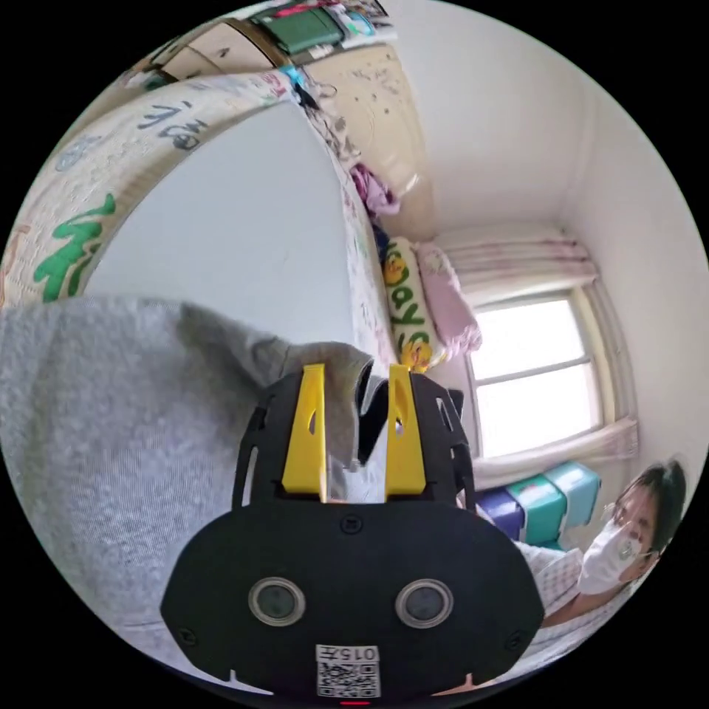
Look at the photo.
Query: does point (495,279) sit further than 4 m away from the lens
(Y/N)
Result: N
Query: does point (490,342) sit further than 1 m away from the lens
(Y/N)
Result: Y
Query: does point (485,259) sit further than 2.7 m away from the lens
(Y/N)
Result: N
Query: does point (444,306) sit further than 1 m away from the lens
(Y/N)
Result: Y
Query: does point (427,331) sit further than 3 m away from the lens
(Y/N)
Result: N
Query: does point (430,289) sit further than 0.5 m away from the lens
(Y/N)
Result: Y
